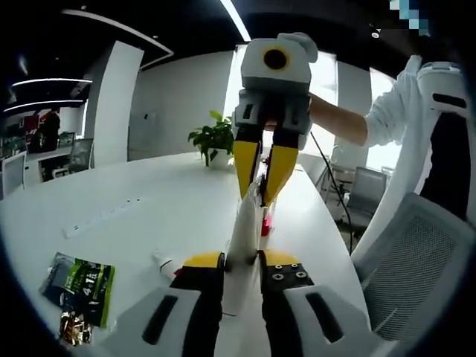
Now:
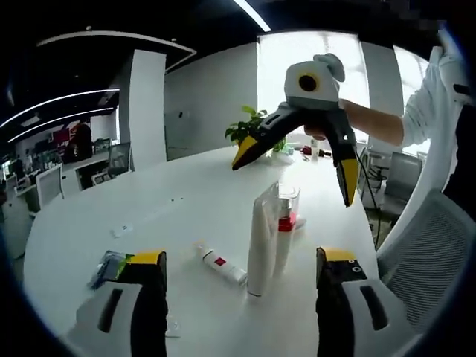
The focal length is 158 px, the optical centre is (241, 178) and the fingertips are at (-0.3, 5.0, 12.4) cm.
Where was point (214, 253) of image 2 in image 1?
[173, 263]
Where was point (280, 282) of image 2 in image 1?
[248, 298]
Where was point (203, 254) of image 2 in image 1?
[160, 264]
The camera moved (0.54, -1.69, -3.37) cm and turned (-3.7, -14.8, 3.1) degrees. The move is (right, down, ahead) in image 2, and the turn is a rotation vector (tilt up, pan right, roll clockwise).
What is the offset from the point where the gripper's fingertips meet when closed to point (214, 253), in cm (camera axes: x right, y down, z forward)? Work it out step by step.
Same point in image 1: (173, 263)
Lens distortion: too large to triangulate
Depth ≈ 25.6 cm
Right of the camera ≈ -4.8 cm
Down from the camera ≈ 13.4 cm
From the fingertips = (right, down, depth) - fingertips = (-4.8, 13.4, 25.6) - (-0.3, 5.0, 12.4) = (-4.5, 8.4, 13.2) cm
Between the fingers? no
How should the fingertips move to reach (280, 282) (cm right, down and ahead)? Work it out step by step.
Same point in image 1: (248, 298)
Lens distortion: too large to triangulate
Depth ≈ 21.8 cm
Right of the camera ≈ 6.5 cm
Down from the camera ≈ 17.4 cm
From the fingertips = (right, down, depth) - fingertips = (6.5, 17.4, 21.8) - (-0.3, 5.0, 12.4) = (6.8, 12.4, 9.4) cm
Between the fingers? no
